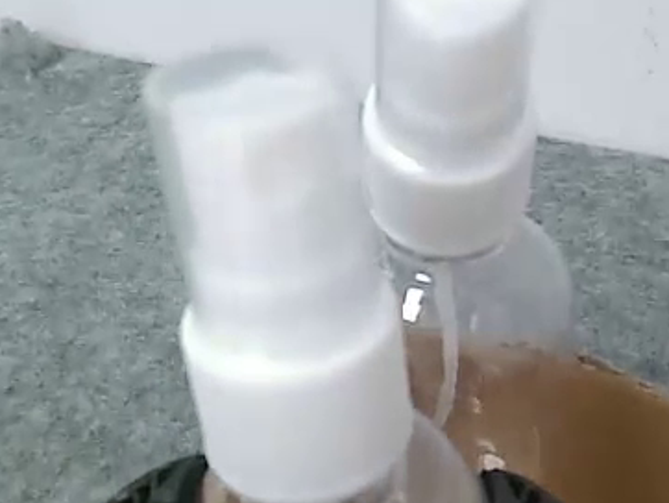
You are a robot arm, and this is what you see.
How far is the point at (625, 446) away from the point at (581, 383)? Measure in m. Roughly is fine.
The distance is about 0.02 m.
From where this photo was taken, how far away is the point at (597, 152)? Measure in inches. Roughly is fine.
The point at (597, 152) sits about 12 in away.
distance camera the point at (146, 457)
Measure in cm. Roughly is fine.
Estimated at 22 cm.
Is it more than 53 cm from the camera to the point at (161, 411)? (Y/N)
N
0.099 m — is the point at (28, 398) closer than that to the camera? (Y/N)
N
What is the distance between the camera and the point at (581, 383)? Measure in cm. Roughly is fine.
It's about 19 cm away.
